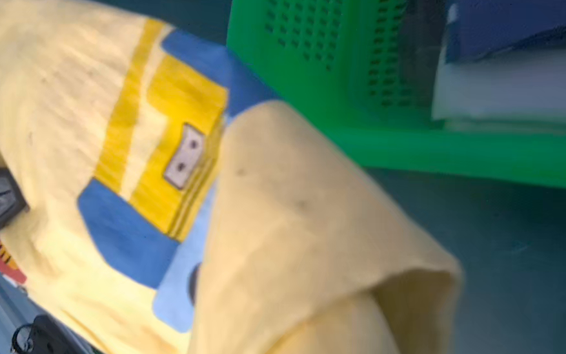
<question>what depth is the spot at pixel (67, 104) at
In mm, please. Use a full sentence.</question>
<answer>The photo places the spot at pixel (67, 104) at a depth of 146 millimetres.</answer>
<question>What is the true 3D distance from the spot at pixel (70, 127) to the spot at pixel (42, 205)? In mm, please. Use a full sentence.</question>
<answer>The vector from the spot at pixel (70, 127) to the spot at pixel (42, 205) has a length of 30 millimetres.</answer>
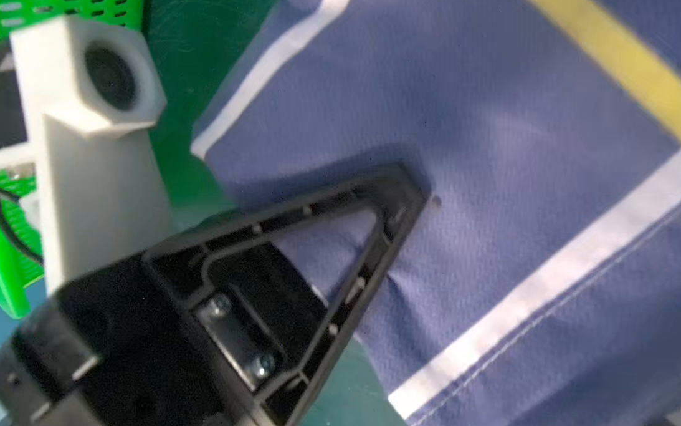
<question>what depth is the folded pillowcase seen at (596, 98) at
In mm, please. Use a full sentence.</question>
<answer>The photo places the folded pillowcase seen at (596, 98) at a depth of 102 millimetres.</answer>
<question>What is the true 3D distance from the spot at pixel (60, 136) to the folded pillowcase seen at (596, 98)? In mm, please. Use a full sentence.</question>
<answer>The vector from the spot at pixel (60, 136) to the folded pillowcase seen at (596, 98) has a length of 156 millimetres.</answer>
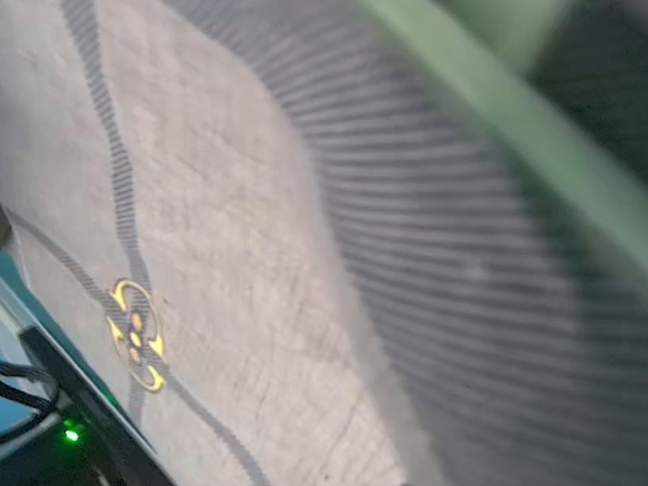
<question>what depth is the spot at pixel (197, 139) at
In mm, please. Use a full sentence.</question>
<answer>The photo places the spot at pixel (197, 139) at a depth of 102 millimetres.</answer>
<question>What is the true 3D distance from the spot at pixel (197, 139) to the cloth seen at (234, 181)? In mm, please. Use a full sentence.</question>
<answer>The vector from the spot at pixel (197, 139) to the cloth seen at (234, 181) has a length of 10 millimetres.</answer>
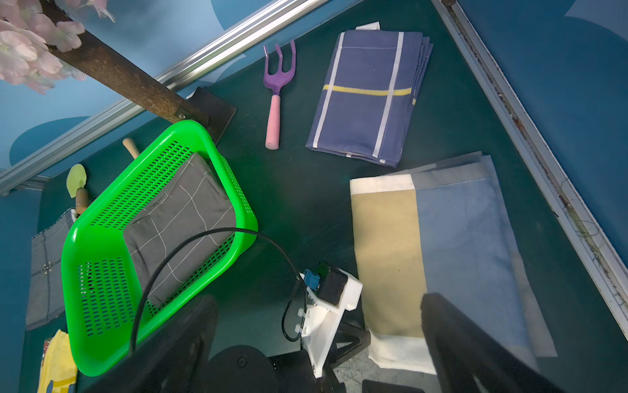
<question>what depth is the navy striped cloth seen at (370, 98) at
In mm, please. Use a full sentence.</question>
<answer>The photo places the navy striped cloth seen at (370, 98) at a depth of 380 millimetres.</answer>
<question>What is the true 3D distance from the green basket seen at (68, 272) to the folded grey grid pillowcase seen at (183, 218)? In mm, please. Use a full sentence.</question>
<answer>The vector from the green basket seen at (68, 272) to the folded grey grid pillowcase seen at (183, 218) has a length of 218 millimetres.</answer>
